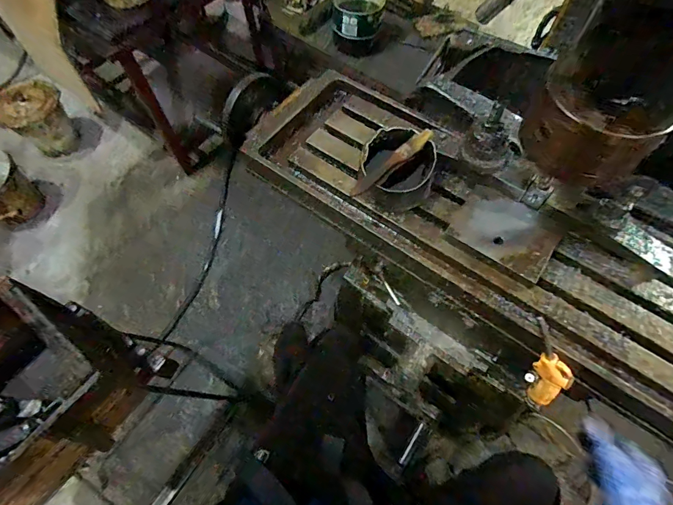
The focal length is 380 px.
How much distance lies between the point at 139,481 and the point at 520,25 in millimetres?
2099

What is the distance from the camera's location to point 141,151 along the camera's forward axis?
1.738 m

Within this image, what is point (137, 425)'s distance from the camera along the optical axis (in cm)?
116.6

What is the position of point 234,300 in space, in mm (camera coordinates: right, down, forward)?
(-378, 178, 1397)

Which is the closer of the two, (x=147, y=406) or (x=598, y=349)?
(x=598, y=349)

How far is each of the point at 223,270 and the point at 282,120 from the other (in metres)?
0.908

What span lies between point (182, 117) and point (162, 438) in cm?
130.3

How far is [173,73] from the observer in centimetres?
152.7

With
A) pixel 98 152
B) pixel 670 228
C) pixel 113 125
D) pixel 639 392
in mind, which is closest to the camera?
pixel 639 392

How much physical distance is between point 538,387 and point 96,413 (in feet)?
1.986

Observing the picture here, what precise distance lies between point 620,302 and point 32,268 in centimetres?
196.7

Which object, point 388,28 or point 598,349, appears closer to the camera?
point 598,349

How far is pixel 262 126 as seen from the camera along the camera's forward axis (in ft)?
2.030

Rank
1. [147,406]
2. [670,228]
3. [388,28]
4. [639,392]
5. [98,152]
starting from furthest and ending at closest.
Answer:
1. [98,152]
2. [388,28]
3. [147,406]
4. [670,228]
5. [639,392]

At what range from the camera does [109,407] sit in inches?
20.49

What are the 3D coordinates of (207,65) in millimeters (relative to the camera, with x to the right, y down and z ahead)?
(-544, -790, 1592)

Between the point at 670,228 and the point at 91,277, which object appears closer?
the point at 670,228

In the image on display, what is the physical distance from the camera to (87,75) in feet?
5.387

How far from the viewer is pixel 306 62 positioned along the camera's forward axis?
1536 mm

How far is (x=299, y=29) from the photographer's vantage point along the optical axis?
1.459m

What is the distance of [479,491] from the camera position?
0.563m

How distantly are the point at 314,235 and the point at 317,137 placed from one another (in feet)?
2.862

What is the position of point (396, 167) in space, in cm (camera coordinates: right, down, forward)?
(8.3, -11.8, 52.4)
